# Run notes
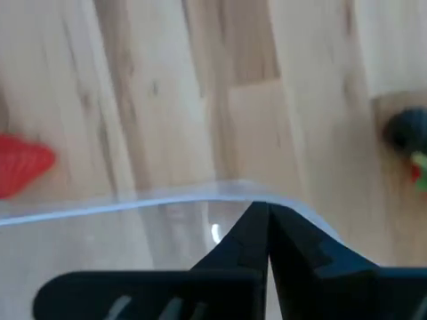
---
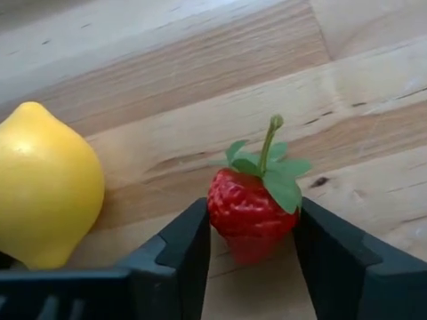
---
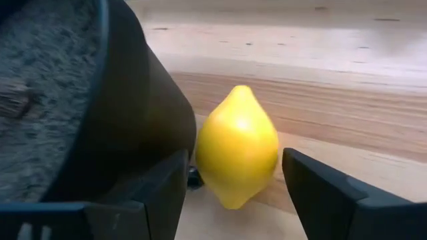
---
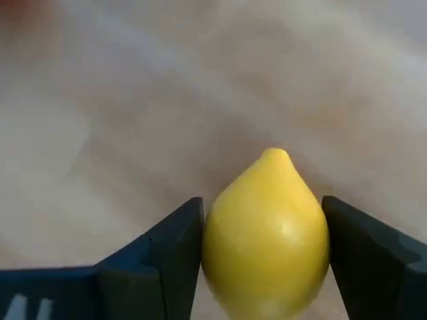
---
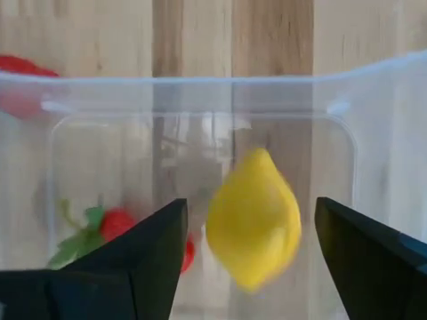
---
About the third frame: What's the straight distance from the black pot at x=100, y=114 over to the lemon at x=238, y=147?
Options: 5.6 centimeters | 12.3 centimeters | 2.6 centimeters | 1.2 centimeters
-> 5.6 centimeters
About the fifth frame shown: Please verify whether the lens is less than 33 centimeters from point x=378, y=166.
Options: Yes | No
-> Yes
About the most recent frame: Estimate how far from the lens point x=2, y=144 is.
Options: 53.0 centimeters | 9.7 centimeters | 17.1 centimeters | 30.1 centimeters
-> 17.1 centimeters
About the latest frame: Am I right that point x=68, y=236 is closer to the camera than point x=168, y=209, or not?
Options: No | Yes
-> No
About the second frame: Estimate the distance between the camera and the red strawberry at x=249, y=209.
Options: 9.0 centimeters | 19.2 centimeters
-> 9.0 centimeters
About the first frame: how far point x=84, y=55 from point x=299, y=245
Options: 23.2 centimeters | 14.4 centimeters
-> 14.4 centimeters
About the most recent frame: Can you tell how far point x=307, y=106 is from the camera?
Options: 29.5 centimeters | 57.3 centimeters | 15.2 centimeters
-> 15.2 centimeters
